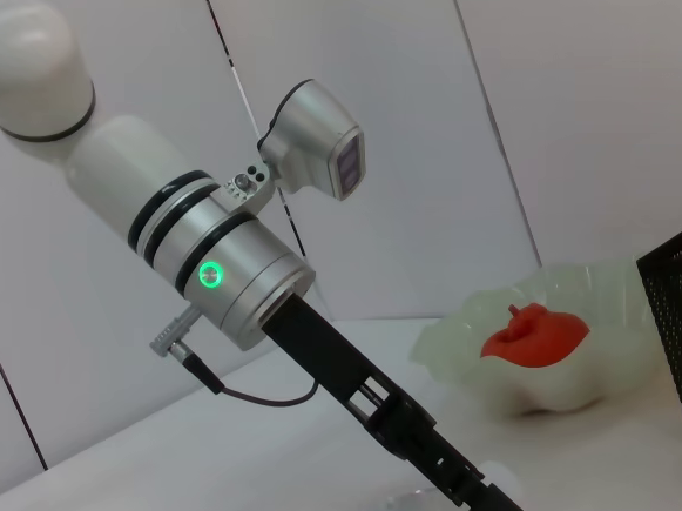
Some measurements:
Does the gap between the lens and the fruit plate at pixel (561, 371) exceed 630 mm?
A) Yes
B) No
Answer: B
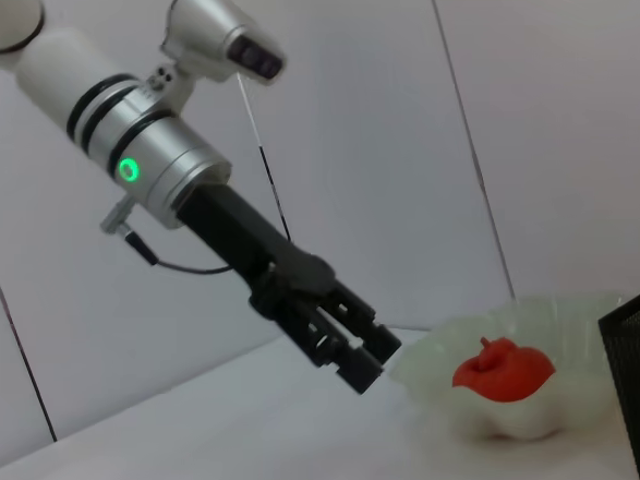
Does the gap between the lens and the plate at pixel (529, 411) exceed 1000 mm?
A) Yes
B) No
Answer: B
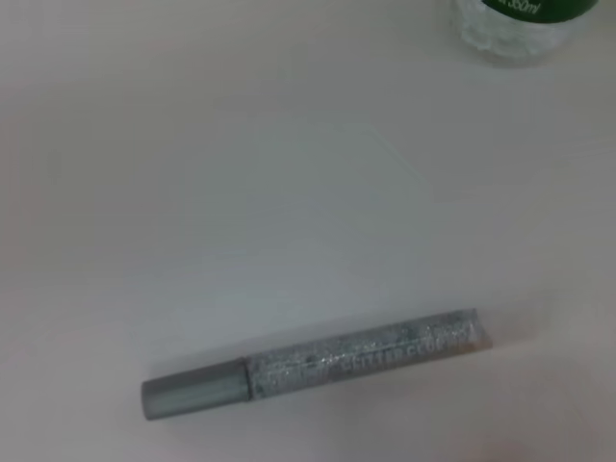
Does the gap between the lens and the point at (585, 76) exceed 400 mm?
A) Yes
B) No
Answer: B
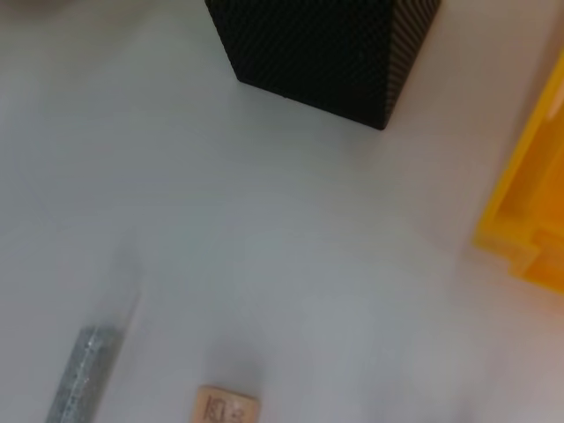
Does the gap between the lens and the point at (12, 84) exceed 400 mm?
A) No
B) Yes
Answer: A
